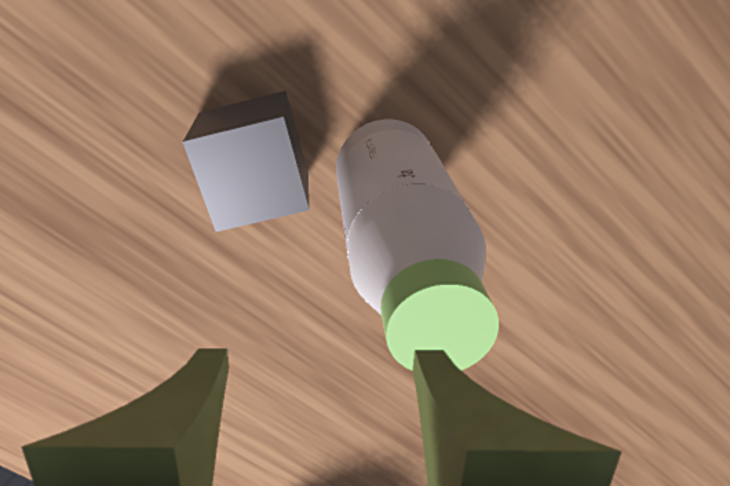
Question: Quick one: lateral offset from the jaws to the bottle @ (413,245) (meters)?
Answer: 0.03m right, roughly.

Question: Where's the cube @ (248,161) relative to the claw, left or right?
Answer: Pretty sure it's left.

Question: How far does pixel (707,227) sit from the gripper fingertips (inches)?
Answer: It measures 10in.

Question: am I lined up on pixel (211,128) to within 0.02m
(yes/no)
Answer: No.

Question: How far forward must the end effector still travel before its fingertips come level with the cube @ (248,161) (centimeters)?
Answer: About 11cm, forward only.

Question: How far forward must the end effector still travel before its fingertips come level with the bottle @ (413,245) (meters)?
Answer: Estimated 0.05m.

